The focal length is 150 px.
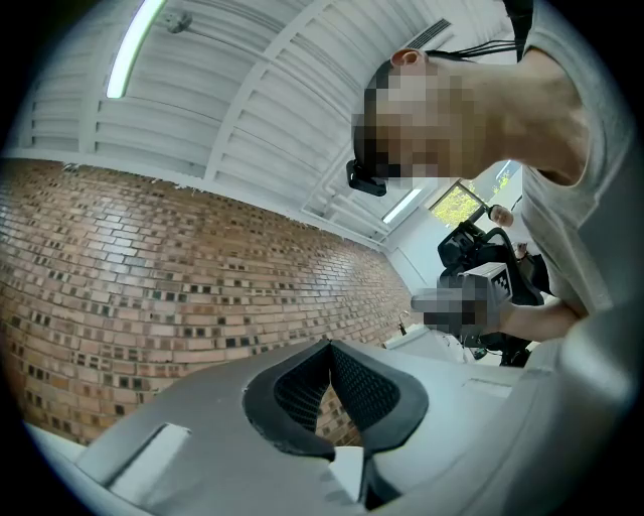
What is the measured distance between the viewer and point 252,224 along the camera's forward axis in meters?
1.30

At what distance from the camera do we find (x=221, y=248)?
0.95 metres

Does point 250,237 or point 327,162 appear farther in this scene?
point 327,162

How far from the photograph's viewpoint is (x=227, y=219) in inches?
45.14

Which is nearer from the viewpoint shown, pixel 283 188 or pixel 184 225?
pixel 184 225

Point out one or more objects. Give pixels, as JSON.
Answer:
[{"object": "brick wall", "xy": [152, 272]}]

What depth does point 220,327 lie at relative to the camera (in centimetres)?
66.8

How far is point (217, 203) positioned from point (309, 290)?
1.15 metres

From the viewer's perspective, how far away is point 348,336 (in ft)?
3.83

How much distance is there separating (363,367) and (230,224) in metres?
1.37

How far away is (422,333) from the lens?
1066mm

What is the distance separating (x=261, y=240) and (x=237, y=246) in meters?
0.23

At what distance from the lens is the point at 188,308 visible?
2.011 ft

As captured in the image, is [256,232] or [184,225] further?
[256,232]

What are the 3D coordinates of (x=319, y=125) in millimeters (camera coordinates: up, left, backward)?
(1364, 36, -1261)

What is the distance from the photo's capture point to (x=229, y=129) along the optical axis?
1.02 meters

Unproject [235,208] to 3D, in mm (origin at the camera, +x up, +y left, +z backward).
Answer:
(484, 833, -1298)

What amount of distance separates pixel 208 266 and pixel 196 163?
122.7 cm
